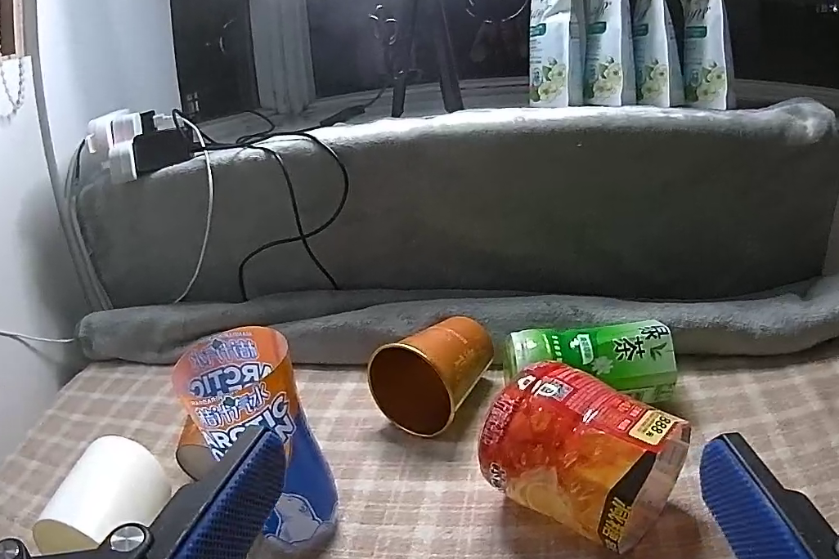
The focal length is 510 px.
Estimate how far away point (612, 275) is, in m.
0.448
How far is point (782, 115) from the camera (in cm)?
38.8
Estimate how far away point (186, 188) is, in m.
0.444
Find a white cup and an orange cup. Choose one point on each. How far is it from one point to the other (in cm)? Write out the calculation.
White cup: pixel (115, 484), depth ≈ 22.1 cm
Orange cup: pixel (442, 359), depth ≈ 34.2 cm
Offset across the image ≈ 20.0 cm
Depth offset = 34.2 − 22.1 = 12.1 cm
Distance = √(offset across the image² + depth offset²) = √(20.0² + 12.1²) = 23.4 cm
